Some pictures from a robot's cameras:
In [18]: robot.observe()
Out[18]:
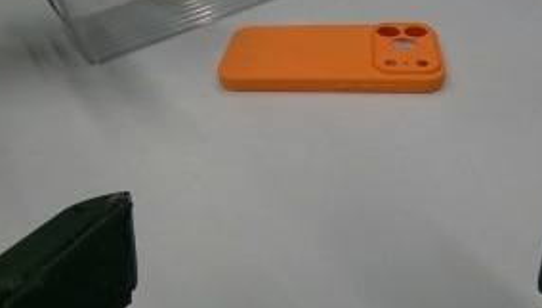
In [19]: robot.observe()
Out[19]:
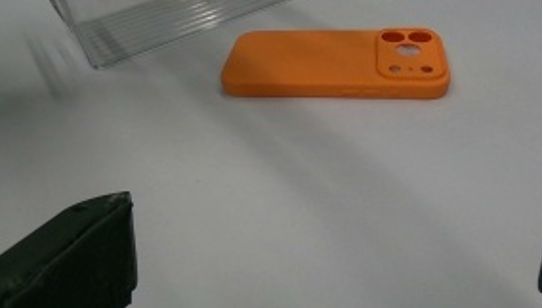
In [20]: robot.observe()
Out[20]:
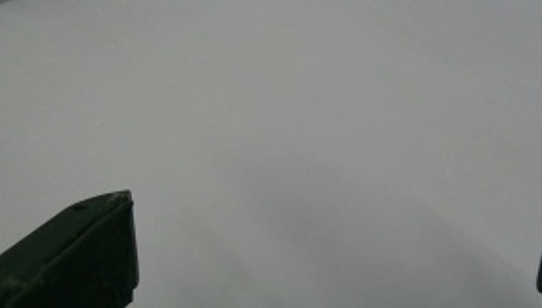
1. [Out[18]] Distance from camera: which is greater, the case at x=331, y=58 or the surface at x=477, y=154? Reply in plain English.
The case at x=331, y=58 sits farther back.
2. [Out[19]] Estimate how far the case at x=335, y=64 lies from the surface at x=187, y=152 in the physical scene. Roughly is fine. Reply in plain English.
Around 5 in, point to point.
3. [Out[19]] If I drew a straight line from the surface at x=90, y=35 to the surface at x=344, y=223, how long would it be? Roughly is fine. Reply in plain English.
Roughly 11 in in a straight line.
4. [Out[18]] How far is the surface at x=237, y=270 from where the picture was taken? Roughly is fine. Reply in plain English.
7 in.
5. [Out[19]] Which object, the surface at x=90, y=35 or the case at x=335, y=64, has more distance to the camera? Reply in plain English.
The surface at x=90, y=35, I'd say.
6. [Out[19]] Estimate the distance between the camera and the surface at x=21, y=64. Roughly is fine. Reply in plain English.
About 15 in.
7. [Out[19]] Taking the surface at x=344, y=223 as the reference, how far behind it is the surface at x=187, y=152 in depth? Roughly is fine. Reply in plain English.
The surface at x=187, y=152 is farther by 2 in.
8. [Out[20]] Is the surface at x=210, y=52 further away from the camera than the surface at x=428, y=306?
yep
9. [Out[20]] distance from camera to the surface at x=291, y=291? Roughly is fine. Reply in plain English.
It's roughly 6 in from the lens.
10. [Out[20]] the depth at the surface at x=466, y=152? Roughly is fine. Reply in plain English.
Roughly 7 in.
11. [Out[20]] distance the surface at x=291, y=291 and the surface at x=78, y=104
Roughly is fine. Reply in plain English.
Looks like 6 in.
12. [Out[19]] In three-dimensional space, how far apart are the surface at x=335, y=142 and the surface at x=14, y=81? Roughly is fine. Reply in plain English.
Around 11 in, point to point.
